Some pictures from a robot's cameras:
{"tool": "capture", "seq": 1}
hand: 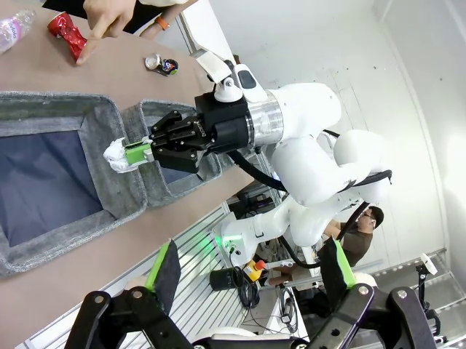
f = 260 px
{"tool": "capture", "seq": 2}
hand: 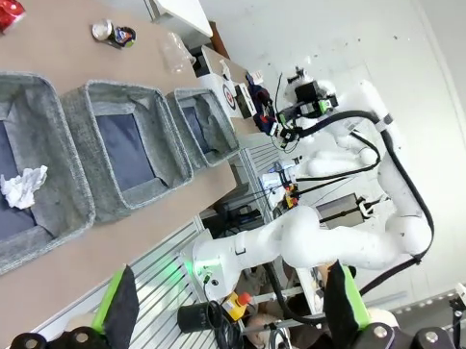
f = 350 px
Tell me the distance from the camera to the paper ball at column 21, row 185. 39.9 centimeters
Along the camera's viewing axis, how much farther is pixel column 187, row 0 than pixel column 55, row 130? 108.1 centimeters
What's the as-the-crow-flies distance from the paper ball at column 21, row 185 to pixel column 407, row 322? 389.5 centimeters
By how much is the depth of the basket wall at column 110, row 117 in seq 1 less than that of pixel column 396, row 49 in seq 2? 270.3 centimeters
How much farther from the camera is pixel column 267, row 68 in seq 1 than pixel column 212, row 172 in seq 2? 246.9 centimeters
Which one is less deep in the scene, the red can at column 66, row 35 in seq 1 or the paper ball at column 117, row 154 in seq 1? The paper ball
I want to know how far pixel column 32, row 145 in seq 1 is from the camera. 33.7 centimeters
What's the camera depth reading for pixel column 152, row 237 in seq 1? 54.2 centimeters
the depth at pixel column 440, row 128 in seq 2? 311.3 centimeters
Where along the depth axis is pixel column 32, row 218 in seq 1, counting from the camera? 30.9 centimeters
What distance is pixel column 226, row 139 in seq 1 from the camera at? 37.6 centimeters
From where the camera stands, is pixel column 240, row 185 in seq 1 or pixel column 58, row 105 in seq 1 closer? Pixel column 58, row 105 in seq 1
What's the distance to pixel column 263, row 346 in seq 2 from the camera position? 114.0 centimeters
